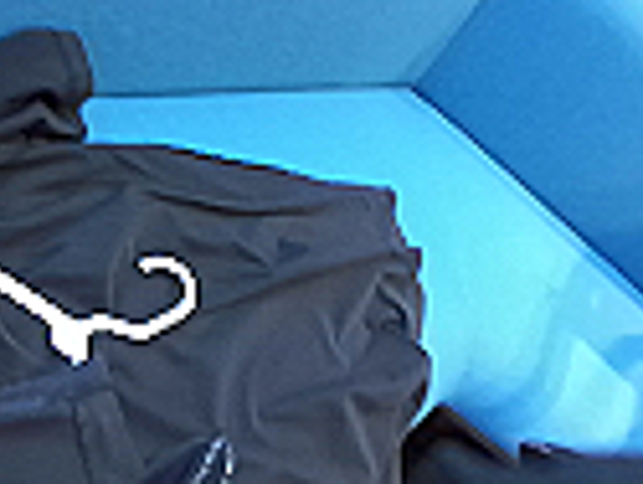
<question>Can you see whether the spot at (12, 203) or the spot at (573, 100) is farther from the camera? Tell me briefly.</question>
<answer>The spot at (573, 100).</answer>
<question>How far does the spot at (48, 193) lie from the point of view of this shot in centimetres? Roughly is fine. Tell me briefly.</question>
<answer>Somewhere near 44 centimetres.</answer>
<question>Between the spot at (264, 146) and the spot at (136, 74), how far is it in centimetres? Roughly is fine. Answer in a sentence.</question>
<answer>My estimate is 19 centimetres.</answer>
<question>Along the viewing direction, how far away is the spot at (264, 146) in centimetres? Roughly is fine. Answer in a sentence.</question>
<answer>I'd say 66 centimetres.</answer>
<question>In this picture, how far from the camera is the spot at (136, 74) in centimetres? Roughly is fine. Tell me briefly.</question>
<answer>58 centimetres or so.</answer>
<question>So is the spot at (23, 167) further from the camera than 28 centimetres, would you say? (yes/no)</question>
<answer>yes</answer>
